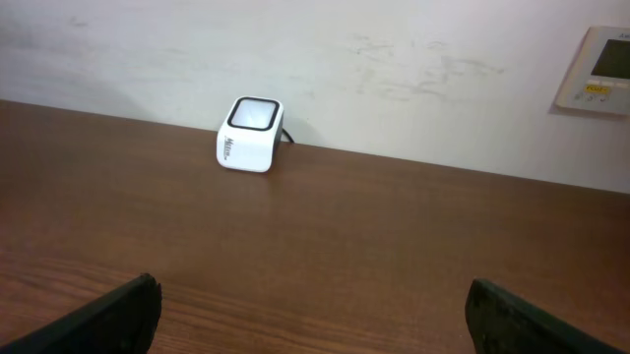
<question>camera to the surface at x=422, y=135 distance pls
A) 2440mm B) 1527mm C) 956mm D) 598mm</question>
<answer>D) 598mm</answer>
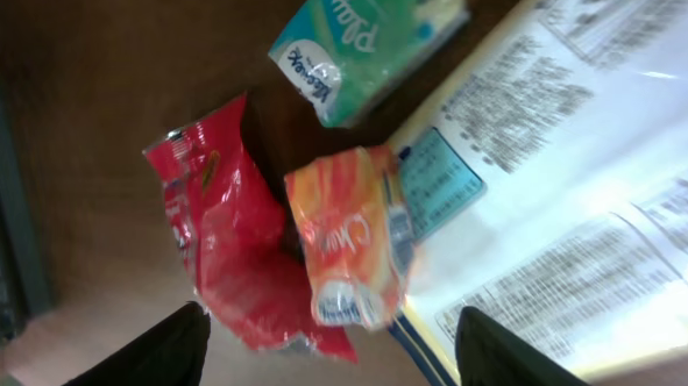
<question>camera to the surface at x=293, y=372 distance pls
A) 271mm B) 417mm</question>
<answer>A) 271mm</answer>
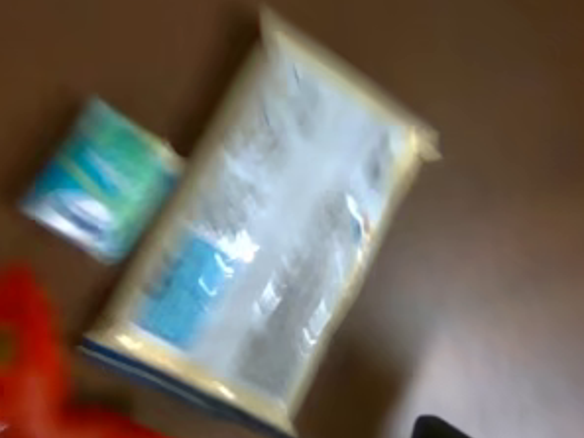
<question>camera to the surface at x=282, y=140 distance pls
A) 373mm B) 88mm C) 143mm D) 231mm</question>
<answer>A) 373mm</answer>
